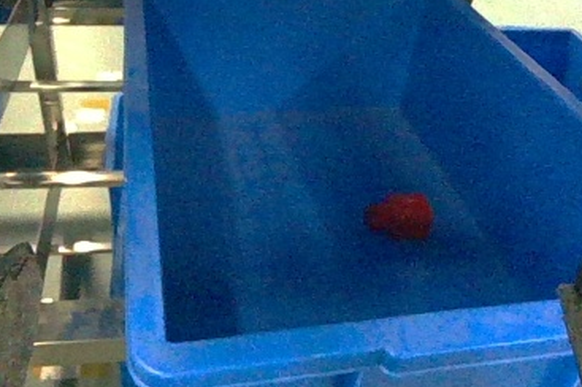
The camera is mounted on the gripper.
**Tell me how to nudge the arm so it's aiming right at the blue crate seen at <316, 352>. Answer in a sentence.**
The end effector points straight at the blue crate seen at <316, 352> after shifting 0.9 inches right and 6.4 inches down.

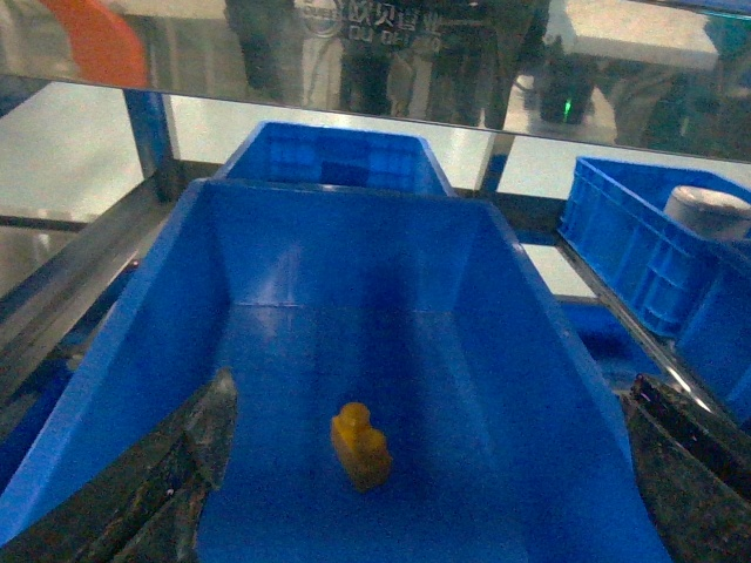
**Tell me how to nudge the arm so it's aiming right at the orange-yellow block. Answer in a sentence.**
The end effector points straight at the orange-yellow block after shifting 1.2 inches left and 10.4 inches down.

